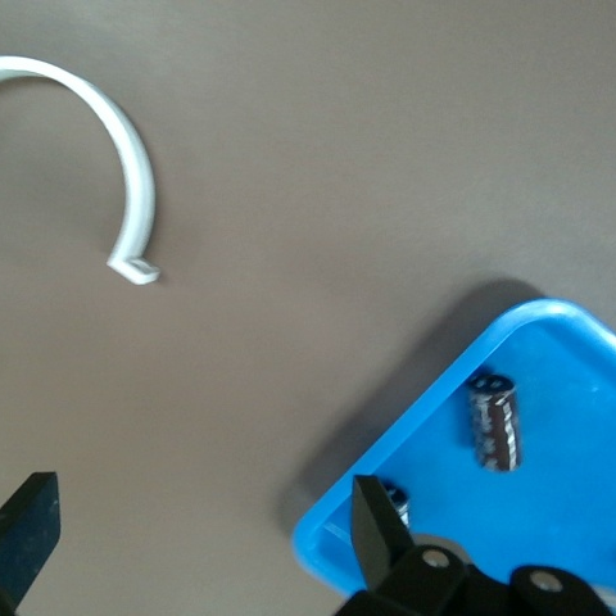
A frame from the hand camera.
> Would pushing the dark cylindrical capacitor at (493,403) toward the gripper mean moving it rightward in the camera's view?
no
> Is the strip of image to the left of the dark cylindrical capacitor wider than the strip to its right?
yes
